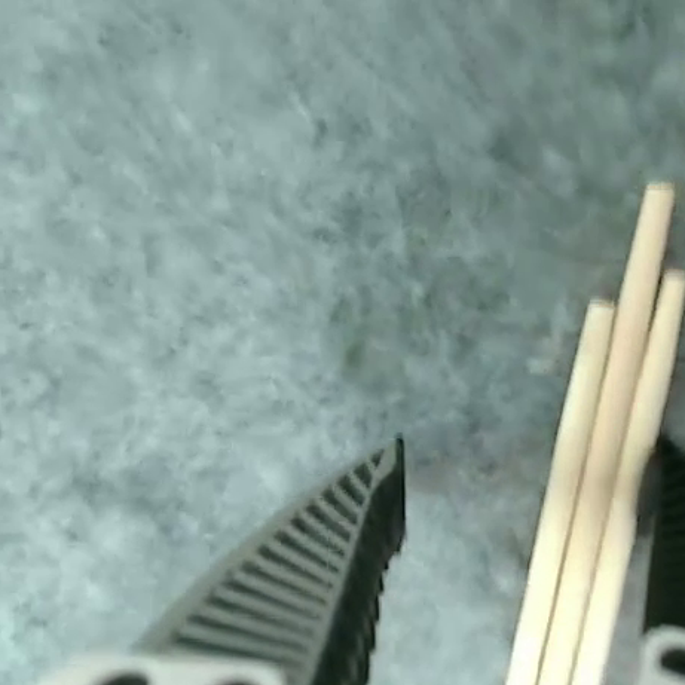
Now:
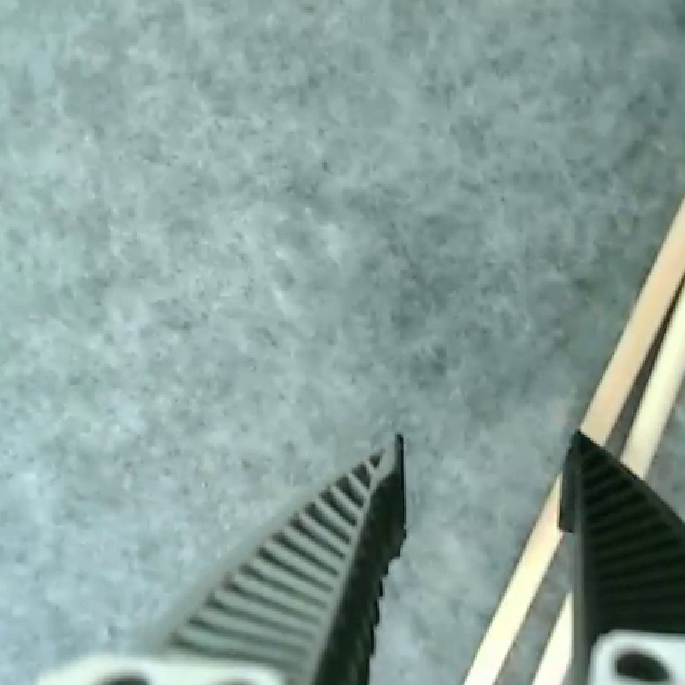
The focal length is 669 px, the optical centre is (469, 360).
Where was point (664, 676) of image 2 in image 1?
on the gripper
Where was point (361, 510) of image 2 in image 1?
on the gripper
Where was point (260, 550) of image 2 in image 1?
on the gripper
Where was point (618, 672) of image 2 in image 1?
on the gripper
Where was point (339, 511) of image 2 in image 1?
on the gripper
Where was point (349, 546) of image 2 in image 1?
on the gripper
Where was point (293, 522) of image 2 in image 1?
on the gripper
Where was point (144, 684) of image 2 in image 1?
on the gripper
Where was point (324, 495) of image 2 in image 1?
on the gripper
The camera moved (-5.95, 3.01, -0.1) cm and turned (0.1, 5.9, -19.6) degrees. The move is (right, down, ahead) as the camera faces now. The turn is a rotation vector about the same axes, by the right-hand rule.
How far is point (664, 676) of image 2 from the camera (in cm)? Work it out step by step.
In image 1: it moves with the camera, so can't triangulate
Depth ≈ 7.3 cm
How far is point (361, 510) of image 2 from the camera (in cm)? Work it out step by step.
In image 1: it moves with the camera, so can't triangulate
Depth ≈ 10.7 cm
